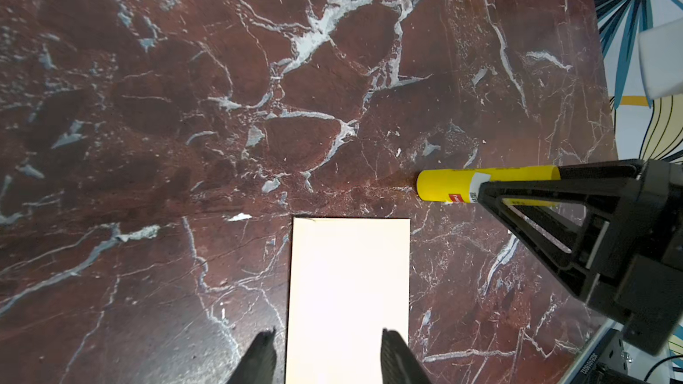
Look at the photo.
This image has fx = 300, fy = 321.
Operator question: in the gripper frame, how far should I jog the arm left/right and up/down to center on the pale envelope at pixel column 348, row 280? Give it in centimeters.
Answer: In the gripper frame, pointing the fingers straight at the pale envelope at pixel column 348, row 280 calls for a shift of 1.7 cm to the right and 7.7 cm down.
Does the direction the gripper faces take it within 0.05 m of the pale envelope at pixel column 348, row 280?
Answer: no
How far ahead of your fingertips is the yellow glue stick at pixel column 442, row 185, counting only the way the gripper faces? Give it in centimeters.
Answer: About 15.0 cm.
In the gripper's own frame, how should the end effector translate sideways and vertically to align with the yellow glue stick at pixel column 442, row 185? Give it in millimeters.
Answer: Move the gripper 95 mm to the right and 27 mm down.
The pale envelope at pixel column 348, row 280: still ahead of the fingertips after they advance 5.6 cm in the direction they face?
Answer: yes
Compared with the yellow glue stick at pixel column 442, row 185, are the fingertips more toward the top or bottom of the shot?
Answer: The fingertips are closer to the bottom edge than the yellow glue stick at pixel column 442, row 185.
